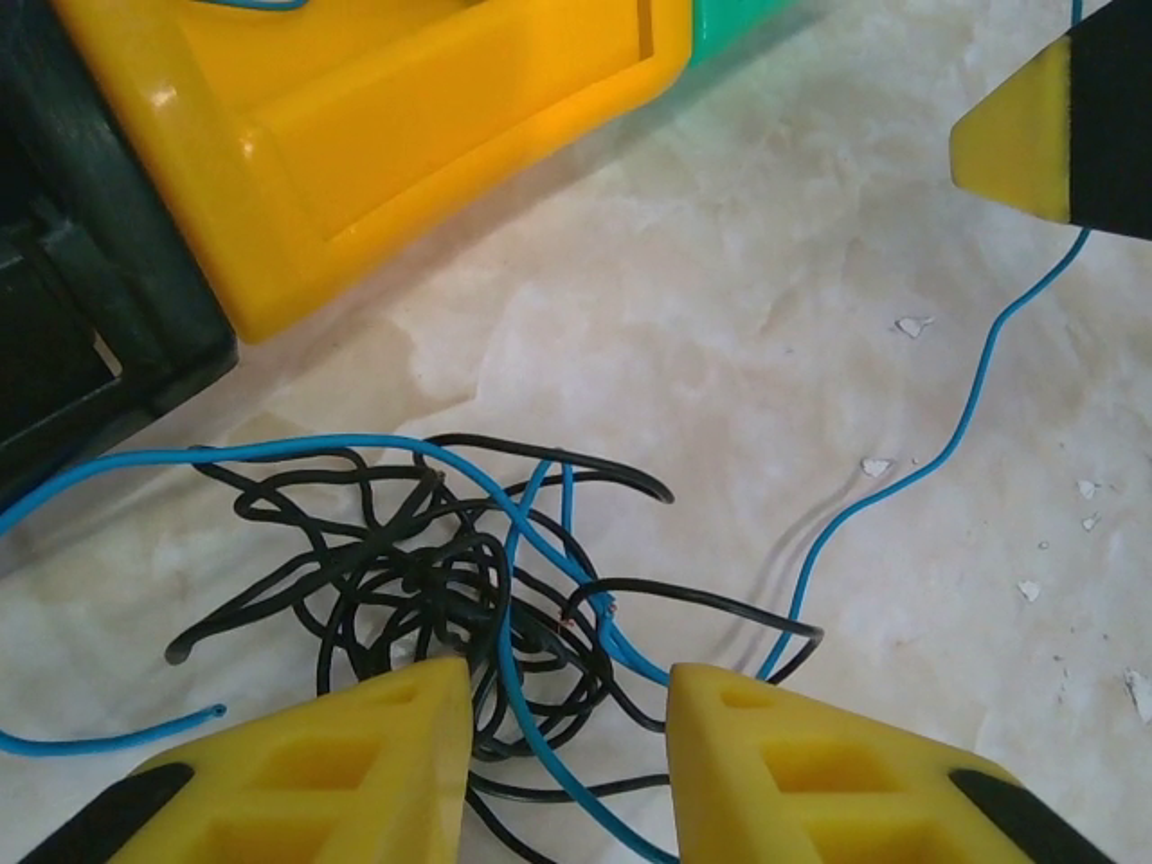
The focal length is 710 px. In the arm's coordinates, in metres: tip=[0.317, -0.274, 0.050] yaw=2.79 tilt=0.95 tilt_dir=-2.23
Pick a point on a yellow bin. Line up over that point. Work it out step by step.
Yellow bin: pixel (416, 126)
Spot straight below the gripper: (515, 707)
Gap right in the image ≈ -0.030 m
Gap up in the image ≈ 0.084 m
Image right, in the arm's axes = (cos(yaw), sin(yaw)) = (cos(2.79), sin(2.79)) = (-0.939, 0.344)
Image up, in the arm's axes = (-sin(yaw), cos(yaw)) = (-0.344, -0.939)
Move = gap right · image right + gap up · image up = -0.030 · (-0.939, 0.344) + 0.084 · (-0.344, -0.939) = (-0.001, -0.089) m
Target = tip + move = (0.317, -0.274) + (-0.001, -0.089) = (0.316, -0.363) m
Distance to move = √((-0.001)² + (-0.089)²) = 0.089 m
Lined up before the move (within 0.02 m)? 0.089 ≥ 0.02, so no
